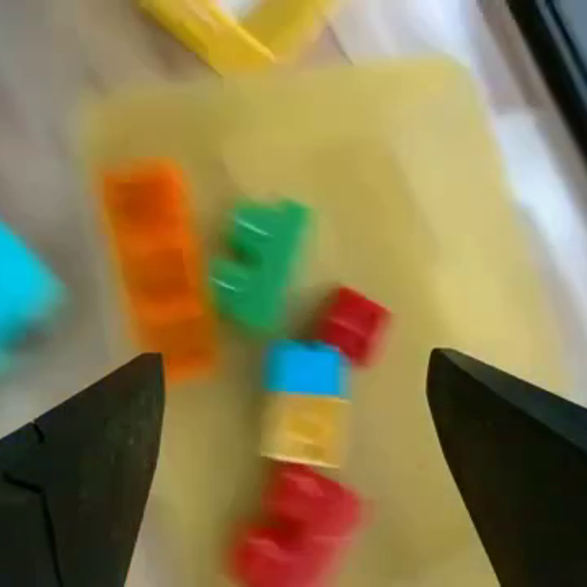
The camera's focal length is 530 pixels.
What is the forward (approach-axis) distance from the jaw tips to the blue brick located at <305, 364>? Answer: 121 millimeters
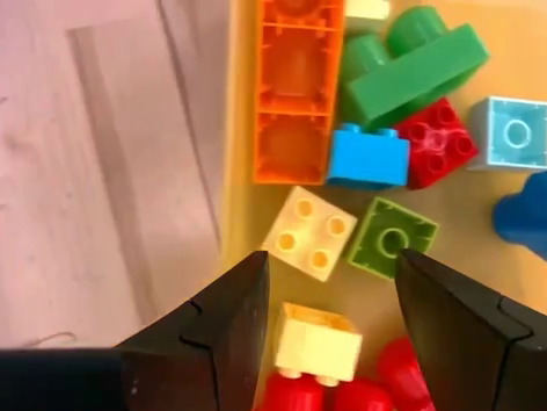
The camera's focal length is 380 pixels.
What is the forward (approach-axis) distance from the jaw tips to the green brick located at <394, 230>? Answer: 56 millimeters
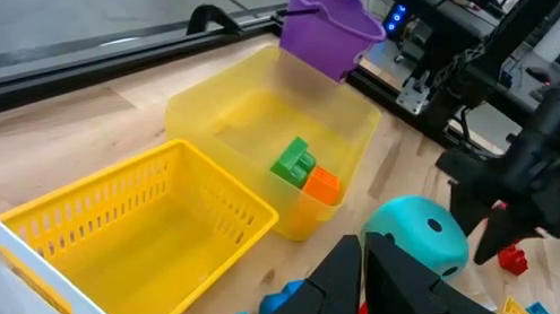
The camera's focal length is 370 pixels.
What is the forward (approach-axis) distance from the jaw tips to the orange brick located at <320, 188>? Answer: 236 millimeters
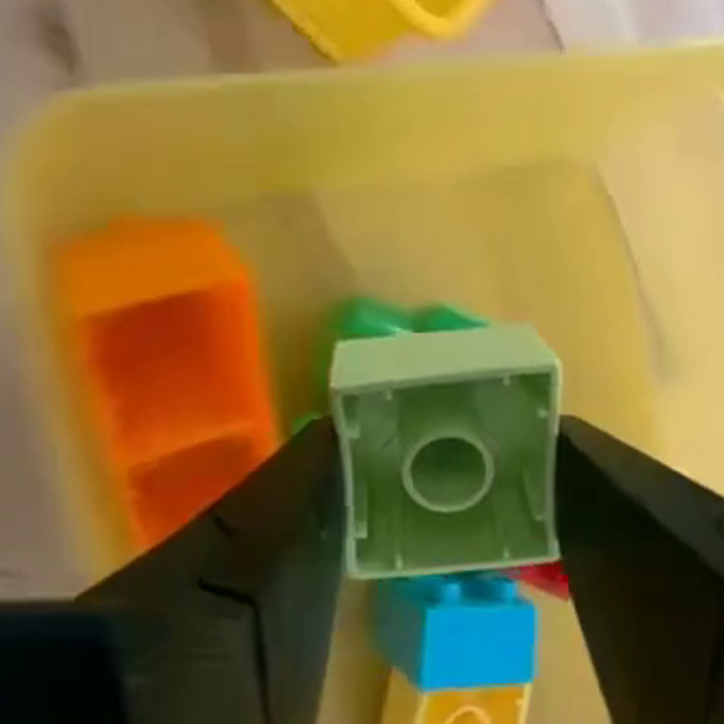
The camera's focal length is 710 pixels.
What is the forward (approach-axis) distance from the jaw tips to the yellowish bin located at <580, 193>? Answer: 136 millimeters
